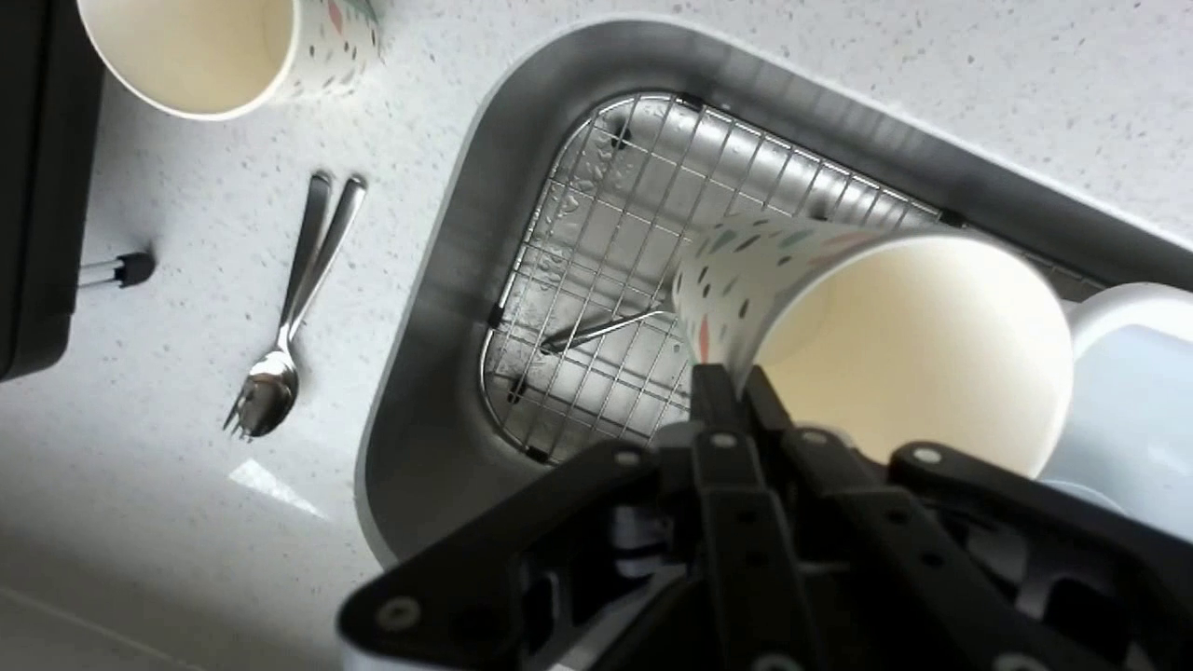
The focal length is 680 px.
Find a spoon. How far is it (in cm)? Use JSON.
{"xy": [267, 397], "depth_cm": 40.6}
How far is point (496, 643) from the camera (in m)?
0.086
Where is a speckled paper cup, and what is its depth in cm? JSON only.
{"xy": [212, 57], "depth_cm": 32.1}
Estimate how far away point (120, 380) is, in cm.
43.6
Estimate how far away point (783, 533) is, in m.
0.094
